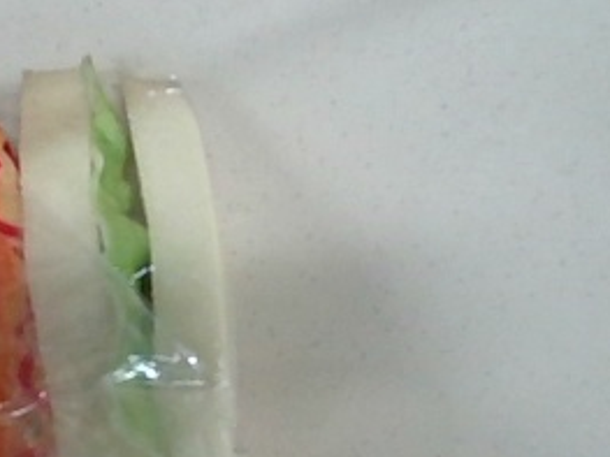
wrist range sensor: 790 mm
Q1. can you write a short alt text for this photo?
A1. a sandwich in clear plastic wrap sits at the left edge of a pale speckled surface.

Q2. What's the z-distance of the surface at (240, 189) from the camera? Answer in meters.
A2. 0.167

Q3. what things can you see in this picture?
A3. there's a plastic-wrapped sandwich with white bread and green lettuce, something orange and red at the left edge, and a pale speckled surface.

Q4. How far do you reckon the surface at (175, 209) is from the wrapped sandwich at (68, 455)? Answer in meters.
A4. 0.039

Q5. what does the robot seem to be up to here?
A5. maybe picking up or placing a wrapped sandwich

Q6. What's the z-distance of the surface at (91, 38) from the camera? Answer in meters.
A6. 0.162

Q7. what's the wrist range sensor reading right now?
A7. the wrist range sensor reads 790 mm.

Q8. I want to know how far the wrapped sandwich at (68, 455) is from the camera. Answer in meters.
A8. 0.106

